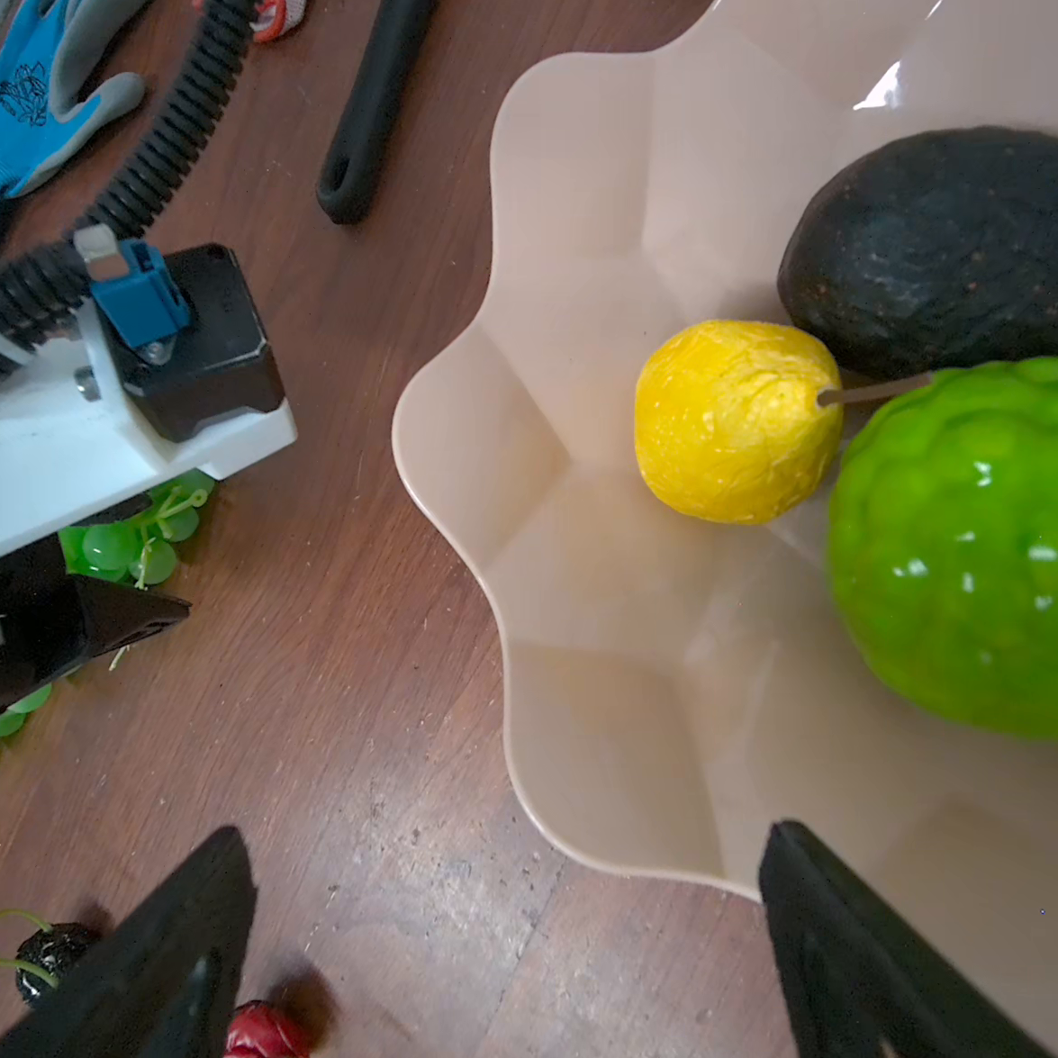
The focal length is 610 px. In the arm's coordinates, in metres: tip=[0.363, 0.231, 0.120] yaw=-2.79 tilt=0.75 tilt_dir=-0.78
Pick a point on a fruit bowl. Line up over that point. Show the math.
Fruit bowl: pixel (489, 433)
Where the gripper would land: (577, 790)
Offset right in the picture: about -0.027 m
Offset up in the picture: about 0.087 m
Picture right, in the arm's axes = (cos(yaw), sin(yaw)) = (cos(-2.79), sin(-2.79)) = (-0.939, -0.344)
Picture up, in the arm's axes = (-sin(yaw), cos(yaw)) = (0.344, -0.939)
Move = offset right * picture right + offset up * picture up = -0.027 * (-0.939, -0.344) + 0.087 * (0.344, -0.939) = (0.055, -0.072) m
Goal = tip + move = (0.363, 0.231) + (0.055, -0.072) = (0.418, 0.159) m
Distance to move = sqrt(0.055^2 + (-0.072)^2) = 0.091 m
Lined up already (within 0.02 m)? 0.091 >= 0.02, so no
